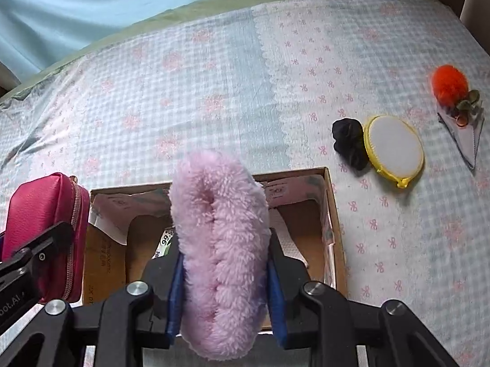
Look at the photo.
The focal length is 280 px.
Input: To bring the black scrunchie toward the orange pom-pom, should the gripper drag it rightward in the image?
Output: yes
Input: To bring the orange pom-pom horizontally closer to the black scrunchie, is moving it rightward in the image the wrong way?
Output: yes
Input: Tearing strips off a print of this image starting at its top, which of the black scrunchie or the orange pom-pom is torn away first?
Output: the orange pom-pom
